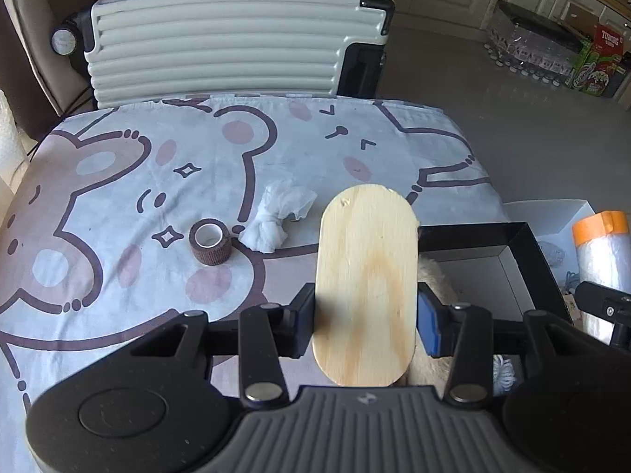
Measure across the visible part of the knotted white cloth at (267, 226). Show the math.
Actual size ≈ 8.2 cm
Opposite edges: (251, 249), (297, 185)
Size in the image = √((297 − 251)² + (249 − 185)²) = 79 px
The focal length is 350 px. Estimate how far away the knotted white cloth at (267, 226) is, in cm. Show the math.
Distance from the camera = focal length × actual size / size in the image = 350 × 8.2 / 79 = 36.3 cm
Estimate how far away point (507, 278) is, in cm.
39.7
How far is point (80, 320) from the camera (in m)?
0.252
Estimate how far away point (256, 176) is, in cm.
41.8
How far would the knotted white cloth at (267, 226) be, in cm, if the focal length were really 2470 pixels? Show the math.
Distance from the camera = focal length × actual size / size in the image = 2470 × 8.2 / 79 = 256.4 cm
